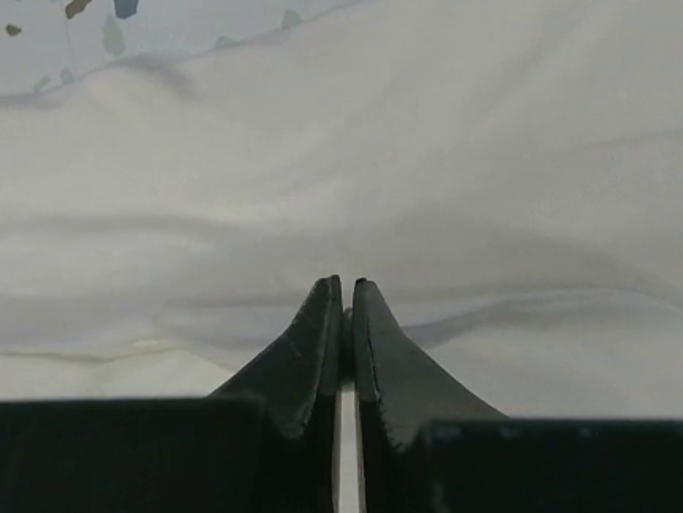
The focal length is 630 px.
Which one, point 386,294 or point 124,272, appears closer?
point 386,294

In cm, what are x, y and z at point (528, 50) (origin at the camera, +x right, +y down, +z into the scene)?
(5.8, -6.4, 19.0)

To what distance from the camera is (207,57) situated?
23.4 centimetres

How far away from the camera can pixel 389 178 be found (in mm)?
213

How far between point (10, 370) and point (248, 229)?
144 mm

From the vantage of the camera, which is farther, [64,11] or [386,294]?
[64,11]

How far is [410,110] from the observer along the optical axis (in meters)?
0.204

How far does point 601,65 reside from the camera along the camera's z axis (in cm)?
19.1

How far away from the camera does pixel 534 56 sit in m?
0.191

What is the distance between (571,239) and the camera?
20.6cm

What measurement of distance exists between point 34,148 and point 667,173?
24.7cm

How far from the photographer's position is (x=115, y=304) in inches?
10.30

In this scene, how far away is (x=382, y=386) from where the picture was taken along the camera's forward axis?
0.086 meters

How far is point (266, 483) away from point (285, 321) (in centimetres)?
19.4

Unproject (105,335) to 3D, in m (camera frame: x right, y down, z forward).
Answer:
(-0.101, 0.034, 0.271)

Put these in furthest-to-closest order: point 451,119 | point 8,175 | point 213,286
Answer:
point 8,175 > point 213,286 > point 451,119

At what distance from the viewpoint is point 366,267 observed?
22.4cm

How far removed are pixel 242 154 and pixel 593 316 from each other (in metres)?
0.135

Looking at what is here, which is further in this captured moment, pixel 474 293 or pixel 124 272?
pixel 124 272

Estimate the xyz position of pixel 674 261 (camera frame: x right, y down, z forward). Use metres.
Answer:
(0.110, 0.002, 0.203)

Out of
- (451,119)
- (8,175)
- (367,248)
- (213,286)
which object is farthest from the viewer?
(8,175)

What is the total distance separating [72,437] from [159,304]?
23.0 cm

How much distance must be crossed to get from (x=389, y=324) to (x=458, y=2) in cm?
12.4
